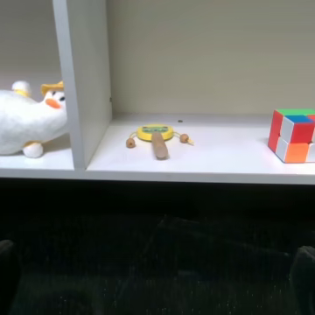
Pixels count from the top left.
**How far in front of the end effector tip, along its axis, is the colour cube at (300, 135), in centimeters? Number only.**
21.7

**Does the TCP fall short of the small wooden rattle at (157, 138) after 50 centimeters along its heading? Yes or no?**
No

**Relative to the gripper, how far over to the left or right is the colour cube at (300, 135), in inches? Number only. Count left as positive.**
-6.0

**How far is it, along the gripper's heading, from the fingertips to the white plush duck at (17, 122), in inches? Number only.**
8.8

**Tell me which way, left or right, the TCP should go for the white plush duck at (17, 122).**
left

